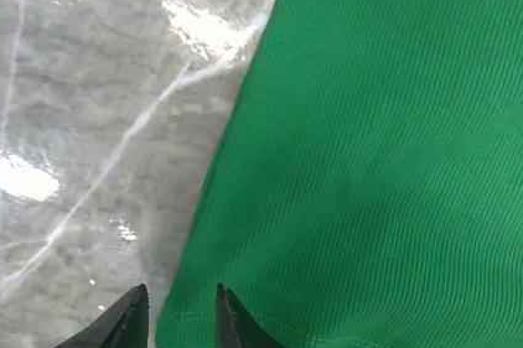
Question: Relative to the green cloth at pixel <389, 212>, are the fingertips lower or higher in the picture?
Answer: lower

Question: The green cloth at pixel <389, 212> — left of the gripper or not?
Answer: no

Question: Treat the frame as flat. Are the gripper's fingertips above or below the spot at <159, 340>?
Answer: above

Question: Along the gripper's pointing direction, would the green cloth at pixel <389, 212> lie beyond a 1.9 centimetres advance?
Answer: yes

